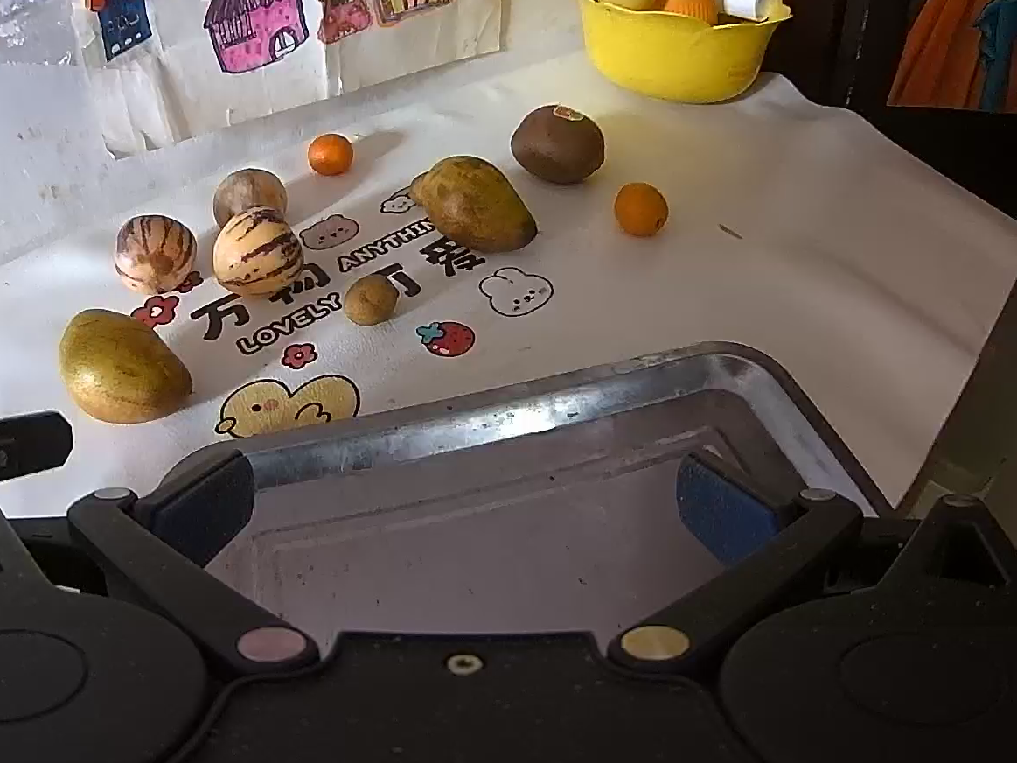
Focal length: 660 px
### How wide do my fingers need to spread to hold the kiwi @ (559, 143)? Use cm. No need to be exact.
6

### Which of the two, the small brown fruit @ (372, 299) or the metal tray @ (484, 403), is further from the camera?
small brown fruit

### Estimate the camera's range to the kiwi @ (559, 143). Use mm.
435

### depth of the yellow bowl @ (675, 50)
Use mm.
495

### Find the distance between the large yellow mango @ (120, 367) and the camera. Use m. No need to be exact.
0.28

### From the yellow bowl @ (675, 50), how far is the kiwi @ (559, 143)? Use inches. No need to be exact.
6

